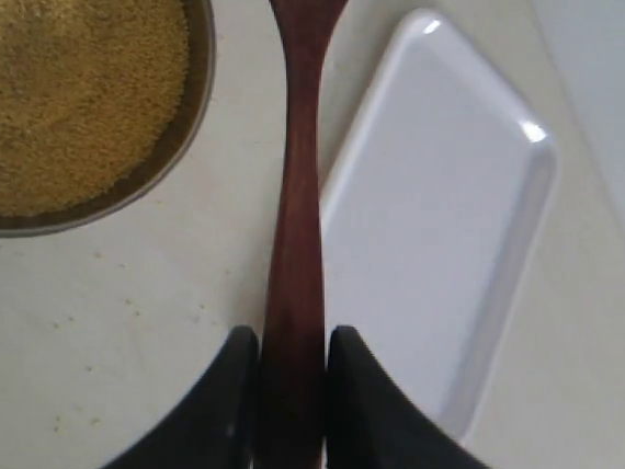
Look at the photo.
Quick one: depth of point (571, 405), in cm? Leave out the unit. 50.1
Is point (487, 45) nearer to the camera than point (230, 244), or the other way round? point (230, 244)
I'm trying to figure out if point (274, 88) or point (473, 323) is closer to the camera. Which? point (274, 88)
Who is nearer to the camera, point (472, 443) or point (254, 279)? point (254, 279)
Q: distance between point (274, 88) and point (230, 244), in cm? Leave out the unit. 9.2
How far is point (473, 323) to point (571, 405), in cm? Leave out the unit. 16.5
how far between point (254, 279) and point (487, 45)
(in cm) Leave out the unit. 25.6
